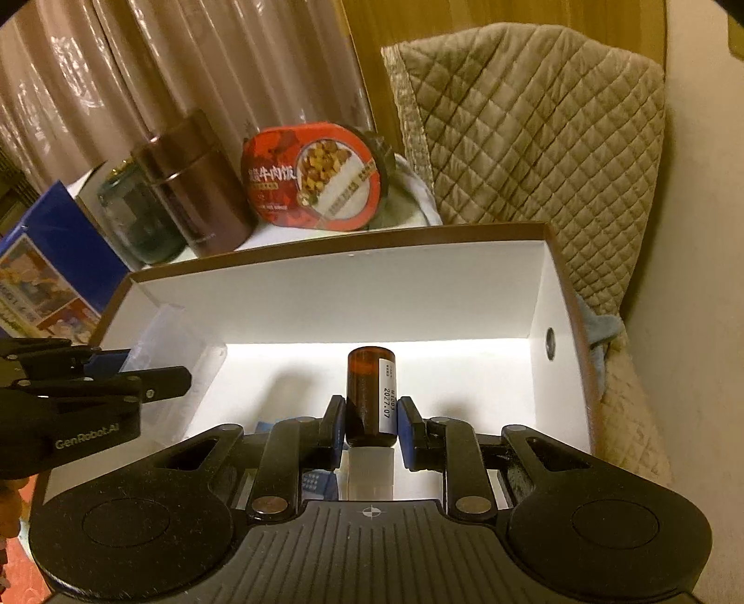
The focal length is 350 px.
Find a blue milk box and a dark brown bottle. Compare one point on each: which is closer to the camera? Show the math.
Blue milk box: at (70, 294), depth ≈ 27.2 cm
Dark brown bottle: at (370, 378), depth ≈ 13.3 cm
Depths: 13.3 < 27.2
Answer: dark brown bottle
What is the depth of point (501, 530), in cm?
5.2
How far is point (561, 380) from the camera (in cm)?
16.7
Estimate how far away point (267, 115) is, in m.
1.106
